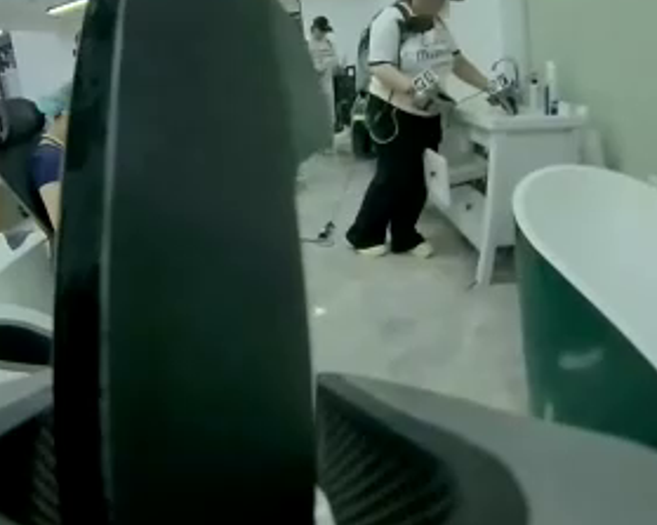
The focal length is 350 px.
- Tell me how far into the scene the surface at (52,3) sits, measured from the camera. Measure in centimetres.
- Roughly 270.8 centimetres.
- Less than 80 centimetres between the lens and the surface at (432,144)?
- No.
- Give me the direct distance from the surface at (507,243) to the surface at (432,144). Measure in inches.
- Roughly 23.3 inches.
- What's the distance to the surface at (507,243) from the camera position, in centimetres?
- Roughly 170.9 centimetres.
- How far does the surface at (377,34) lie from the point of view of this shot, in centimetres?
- Roughly 143.8 centimetres.
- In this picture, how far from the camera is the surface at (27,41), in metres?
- Roughly 2.773 metres.
